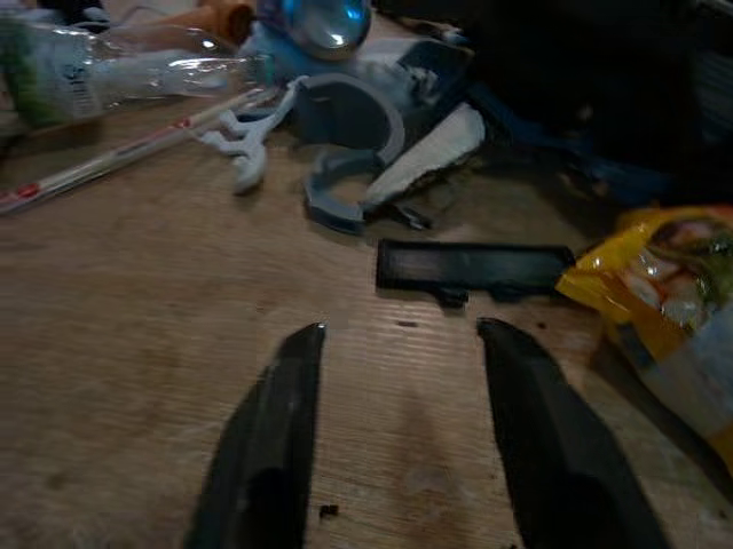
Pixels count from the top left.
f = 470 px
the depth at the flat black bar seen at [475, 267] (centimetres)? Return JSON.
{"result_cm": 20.6}
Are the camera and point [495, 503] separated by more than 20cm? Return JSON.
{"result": false}
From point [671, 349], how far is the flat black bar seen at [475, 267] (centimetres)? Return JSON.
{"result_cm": 7.9}
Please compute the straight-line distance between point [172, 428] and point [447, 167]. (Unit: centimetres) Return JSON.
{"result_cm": 17.0}
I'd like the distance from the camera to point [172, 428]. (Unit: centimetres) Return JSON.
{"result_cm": 15.2}
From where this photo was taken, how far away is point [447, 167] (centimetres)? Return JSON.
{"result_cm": 23.7}
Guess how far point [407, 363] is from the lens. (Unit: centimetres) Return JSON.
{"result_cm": 17.1}
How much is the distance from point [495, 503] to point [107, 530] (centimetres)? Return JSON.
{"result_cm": 11.0}
